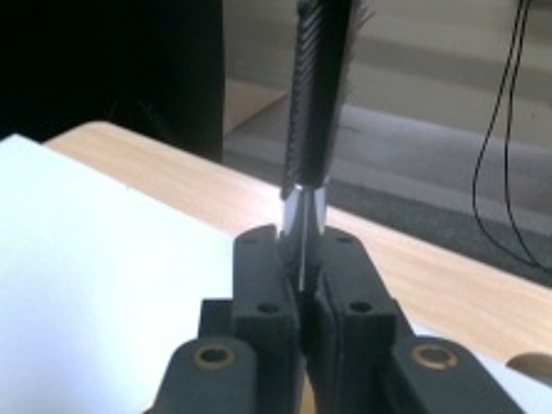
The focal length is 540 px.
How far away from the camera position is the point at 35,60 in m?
1.03

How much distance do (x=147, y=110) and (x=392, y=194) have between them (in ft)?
2.68

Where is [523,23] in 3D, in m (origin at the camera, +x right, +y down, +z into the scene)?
(0.537, -0.397, 1.221)

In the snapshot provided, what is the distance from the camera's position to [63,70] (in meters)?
1.08

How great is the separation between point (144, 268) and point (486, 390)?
34.5cm

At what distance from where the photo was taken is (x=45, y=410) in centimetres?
29.0

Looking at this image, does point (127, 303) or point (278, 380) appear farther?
point (127, 303)

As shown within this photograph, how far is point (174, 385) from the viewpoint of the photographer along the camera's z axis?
62 mm

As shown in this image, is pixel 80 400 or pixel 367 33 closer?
pixel 80 400

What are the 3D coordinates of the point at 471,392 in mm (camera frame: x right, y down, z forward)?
(23, 22, 63)

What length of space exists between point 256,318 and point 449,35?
1.38m

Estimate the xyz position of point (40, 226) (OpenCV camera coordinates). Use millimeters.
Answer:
(-195, 17, 435)

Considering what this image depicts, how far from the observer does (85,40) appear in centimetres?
110.6

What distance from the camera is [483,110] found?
4.476 ft

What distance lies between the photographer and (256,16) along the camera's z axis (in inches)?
63.20

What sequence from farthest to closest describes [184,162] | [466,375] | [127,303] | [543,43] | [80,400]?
1. [543,43]
2. [184,162]
3. [127,303]
4. [80,400]
5. [466,375]

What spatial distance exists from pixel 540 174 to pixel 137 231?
4.179 feet

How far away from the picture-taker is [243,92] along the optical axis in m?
1.78

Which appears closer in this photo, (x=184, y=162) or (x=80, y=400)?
(x=80, y=400)

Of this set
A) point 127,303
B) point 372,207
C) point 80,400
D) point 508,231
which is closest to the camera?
point 80,400

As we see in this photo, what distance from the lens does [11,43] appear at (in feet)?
3.20

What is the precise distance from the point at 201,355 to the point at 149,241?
1.168 feet

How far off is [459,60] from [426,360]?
54.64 inches
